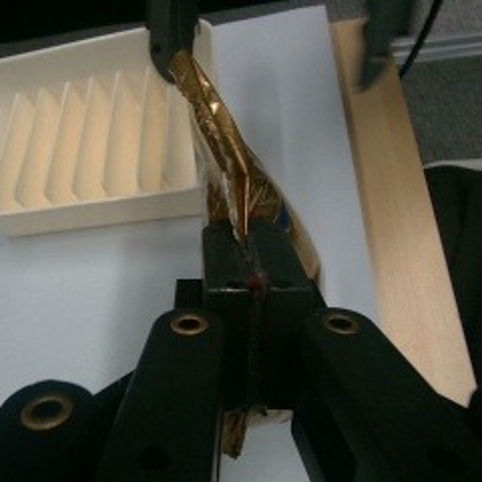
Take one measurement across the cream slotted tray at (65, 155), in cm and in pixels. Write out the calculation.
Real size: about 16.0 cm
Edge pixels: (46, 49), (70, 228)
Apparent size = sqrt((70 - 46)^2 + (228 - 49)^2) = 181 px
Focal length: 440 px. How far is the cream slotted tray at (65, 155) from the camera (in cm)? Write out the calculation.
Depth = focal length * real size / apparent size = 440 * 16.0 / 181 = 38.9 cm
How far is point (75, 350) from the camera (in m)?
0.339
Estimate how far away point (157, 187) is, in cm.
33.7
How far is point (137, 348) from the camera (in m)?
0.329
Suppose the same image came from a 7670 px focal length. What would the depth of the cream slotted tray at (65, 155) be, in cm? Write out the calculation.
Depth = focal length * real size / apparent size = 7670 * 16.0 / 181 = 678.0 cm
